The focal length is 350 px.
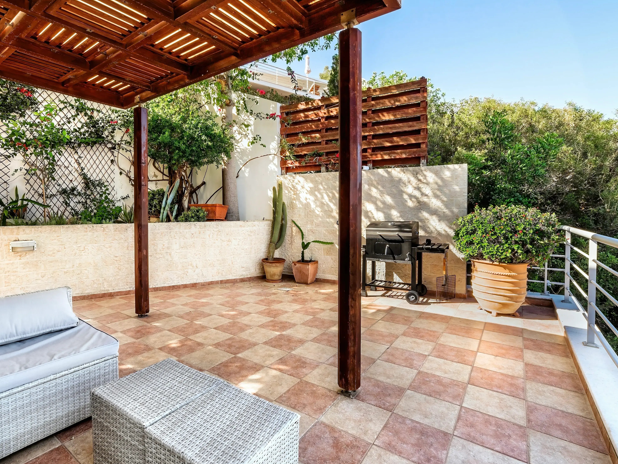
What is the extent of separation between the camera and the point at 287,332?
3421mm

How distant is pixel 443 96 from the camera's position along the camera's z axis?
40.7 feet

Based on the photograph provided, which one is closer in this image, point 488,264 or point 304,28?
point 304,28

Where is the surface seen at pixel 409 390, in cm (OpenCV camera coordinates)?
(64, 104, 240)

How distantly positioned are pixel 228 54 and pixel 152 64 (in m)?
0.64

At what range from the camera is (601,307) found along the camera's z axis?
705cm

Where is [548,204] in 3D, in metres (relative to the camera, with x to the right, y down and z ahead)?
(4.54, -0.53, 7.29)

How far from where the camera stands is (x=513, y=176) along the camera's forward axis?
17.4 feet

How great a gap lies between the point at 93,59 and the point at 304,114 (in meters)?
3.94

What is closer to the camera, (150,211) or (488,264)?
(488,264)

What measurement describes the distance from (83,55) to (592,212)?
354 inches

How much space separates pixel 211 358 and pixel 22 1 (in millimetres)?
2612

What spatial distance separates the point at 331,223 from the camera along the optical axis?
591 centimetres

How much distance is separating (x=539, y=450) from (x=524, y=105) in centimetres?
1550

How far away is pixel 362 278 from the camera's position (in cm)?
539

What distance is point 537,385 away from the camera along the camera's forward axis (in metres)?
2.54

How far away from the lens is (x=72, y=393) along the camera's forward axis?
1.77 m

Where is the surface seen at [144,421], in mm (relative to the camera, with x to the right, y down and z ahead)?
(-622, 712, 1261)

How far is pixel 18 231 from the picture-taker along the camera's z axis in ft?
12.7

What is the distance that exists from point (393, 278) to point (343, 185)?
3.52m

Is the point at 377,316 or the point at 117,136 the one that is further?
the point at 117,136

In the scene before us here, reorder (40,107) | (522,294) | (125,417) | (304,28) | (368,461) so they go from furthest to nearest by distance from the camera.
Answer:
1. (40,107)
2. (522,294)
3. (304,28)
4. (368,461)
5. (125,417)

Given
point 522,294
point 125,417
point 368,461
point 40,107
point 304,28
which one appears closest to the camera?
point 125,417
